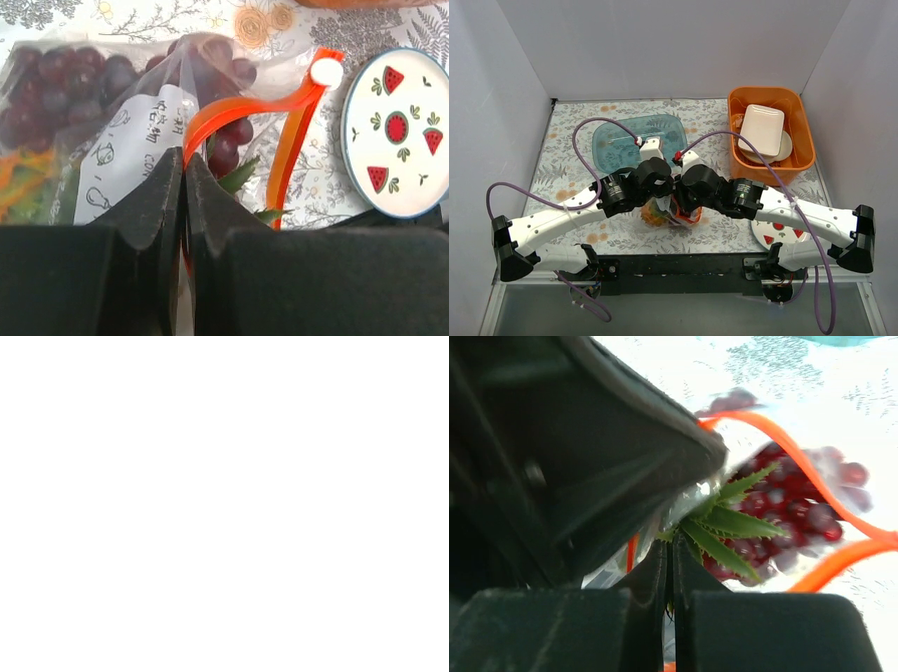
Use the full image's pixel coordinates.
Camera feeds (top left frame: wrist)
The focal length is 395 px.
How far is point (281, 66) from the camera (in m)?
0.419
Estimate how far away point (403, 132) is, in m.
0.489
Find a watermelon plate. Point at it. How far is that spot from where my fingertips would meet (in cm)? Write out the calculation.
Where the fingertips would meet: pixel (183, 160), depth: about 14.9 cm
Watermelon plate: pixel (400, 130), depth: about 48.7 cm
Forward = object depth - fingertip depth = 48.7 - 14.9 = 33.8 cm
Right of the fingertips: about 26.7 cm
Down from the fingertips: about 0.4 cm
Total distance = sqrt(forward^2 + right^2 + down^2) = sqrt(33.8^2 + 26.7^2 + 0.4^2) = 43.1 cm
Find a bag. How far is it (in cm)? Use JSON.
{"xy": [125, 130], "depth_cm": 16.2}
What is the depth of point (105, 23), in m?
0.354
